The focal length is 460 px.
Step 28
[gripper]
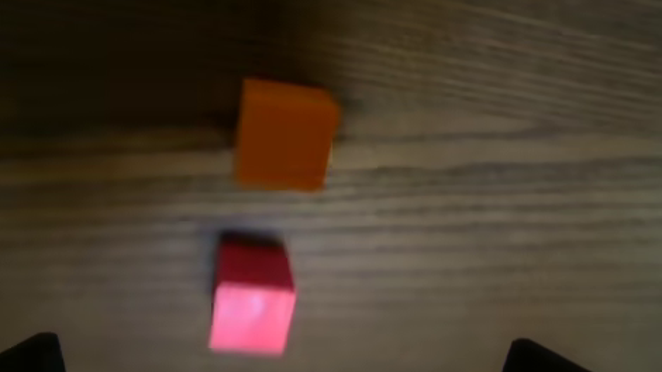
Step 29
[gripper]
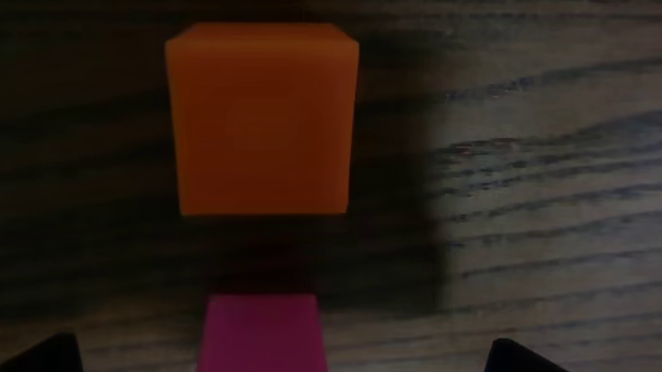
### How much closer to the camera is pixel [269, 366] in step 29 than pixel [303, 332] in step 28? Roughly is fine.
10 cm

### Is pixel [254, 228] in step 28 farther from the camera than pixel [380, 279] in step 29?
yes

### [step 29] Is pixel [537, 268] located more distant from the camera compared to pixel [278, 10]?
yes

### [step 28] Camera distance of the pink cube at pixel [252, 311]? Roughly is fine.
approximately 14 cm

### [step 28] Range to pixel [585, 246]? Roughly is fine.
approximately 19 cm

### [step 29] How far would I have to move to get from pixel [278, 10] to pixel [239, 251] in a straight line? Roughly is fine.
approximately 5 cm

